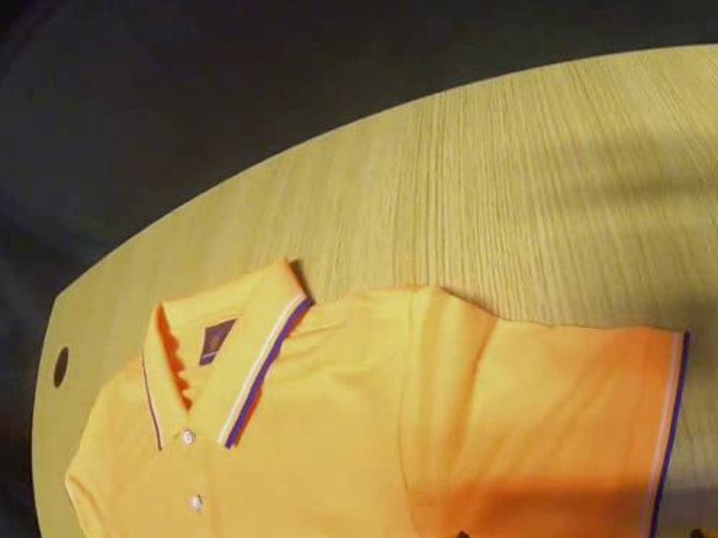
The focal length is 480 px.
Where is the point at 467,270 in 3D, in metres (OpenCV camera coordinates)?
(0.050, 0.001, 0.214)

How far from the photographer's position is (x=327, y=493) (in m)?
0.197

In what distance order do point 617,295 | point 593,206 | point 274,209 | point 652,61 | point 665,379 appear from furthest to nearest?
1. point 274,209
2. point 652,61
3. point 593,206
4. point 617,295
5. point 665,379

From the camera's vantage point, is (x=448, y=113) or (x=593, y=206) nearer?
(x=593, y=206)

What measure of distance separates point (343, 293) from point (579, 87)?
202mm

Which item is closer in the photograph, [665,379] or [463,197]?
[665,379]

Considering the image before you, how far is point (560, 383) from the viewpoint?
0.159 metres

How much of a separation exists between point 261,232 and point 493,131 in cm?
17.3

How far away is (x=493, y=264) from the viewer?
0.207 meters

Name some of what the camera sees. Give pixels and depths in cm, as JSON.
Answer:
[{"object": "sleeve", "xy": [582, 461], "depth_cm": 13.9}]

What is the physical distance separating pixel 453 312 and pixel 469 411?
49mm

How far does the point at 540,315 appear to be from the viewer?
0.179 metres

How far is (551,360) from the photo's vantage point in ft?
0.543

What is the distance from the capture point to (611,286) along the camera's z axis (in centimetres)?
16.9

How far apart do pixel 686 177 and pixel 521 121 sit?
0.112 metres

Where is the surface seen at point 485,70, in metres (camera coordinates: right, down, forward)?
(0.073, -0.163, 0.302)

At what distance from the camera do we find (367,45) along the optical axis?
0.293 meters

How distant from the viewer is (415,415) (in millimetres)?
186
